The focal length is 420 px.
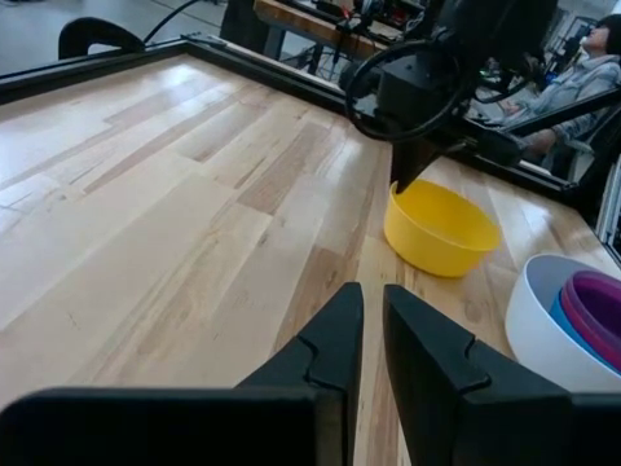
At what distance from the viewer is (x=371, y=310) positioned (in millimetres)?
327

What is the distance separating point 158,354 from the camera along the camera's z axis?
0.774 feet

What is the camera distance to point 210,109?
56.1 centimetres

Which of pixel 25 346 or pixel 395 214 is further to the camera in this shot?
pixel 395 214

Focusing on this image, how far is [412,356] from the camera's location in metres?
0.078

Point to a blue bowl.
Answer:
[567,322]

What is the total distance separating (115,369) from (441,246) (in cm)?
27.0

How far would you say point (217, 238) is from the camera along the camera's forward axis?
337 mm

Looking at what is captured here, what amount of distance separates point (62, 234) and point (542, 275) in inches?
15.35

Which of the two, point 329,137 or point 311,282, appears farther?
point 329,137

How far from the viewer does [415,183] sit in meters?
0.455

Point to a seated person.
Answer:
(593, 52)

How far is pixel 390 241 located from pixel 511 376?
0.345m

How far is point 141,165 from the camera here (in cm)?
38.7

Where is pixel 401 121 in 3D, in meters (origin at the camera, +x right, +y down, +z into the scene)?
(0.073, -0.089, 0.331)

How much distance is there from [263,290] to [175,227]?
0.287ft

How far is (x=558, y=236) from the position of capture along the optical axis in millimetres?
618

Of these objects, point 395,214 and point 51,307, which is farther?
point 395,214

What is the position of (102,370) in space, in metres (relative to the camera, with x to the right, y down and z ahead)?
(-0.105, 0.070, 0.218)
